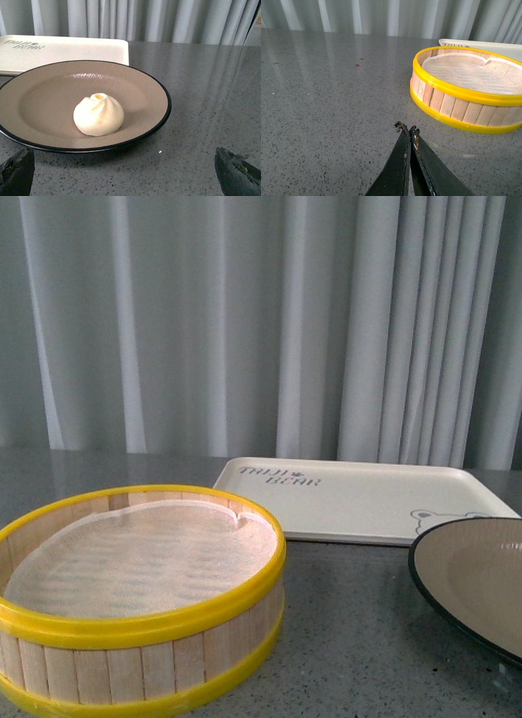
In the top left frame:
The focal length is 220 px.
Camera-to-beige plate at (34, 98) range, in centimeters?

roughly 31.9cm

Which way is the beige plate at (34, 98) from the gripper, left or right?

left

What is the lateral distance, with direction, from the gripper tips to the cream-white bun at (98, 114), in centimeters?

left: 1.2cm

